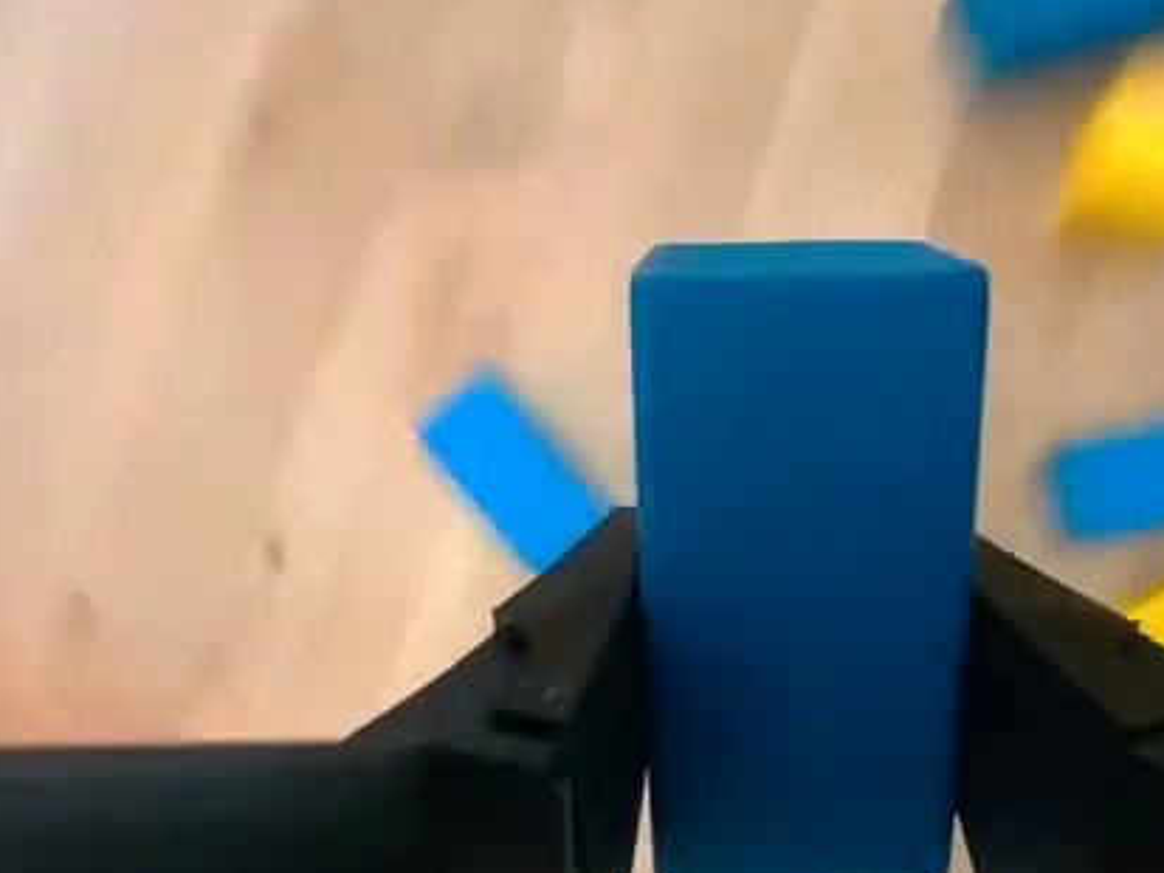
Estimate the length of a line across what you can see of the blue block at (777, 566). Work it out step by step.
Actual size ≈ 3.0 cm
Edges: (641, 566), (970, 566)
Size in the image = 970 - 641 = 329 px
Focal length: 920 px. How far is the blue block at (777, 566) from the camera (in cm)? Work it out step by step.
Distance from the camera = focal length * actual size / size in the image = 920 * 3.0 / 329 = 8.4 cm
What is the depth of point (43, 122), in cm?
25.3
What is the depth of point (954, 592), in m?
0.083
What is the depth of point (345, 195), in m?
0.249
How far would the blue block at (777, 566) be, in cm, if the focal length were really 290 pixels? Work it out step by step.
Distance from the camera = focal length * actual size / size in the image = 290 * 3.0 / 329 = 2.6 cm
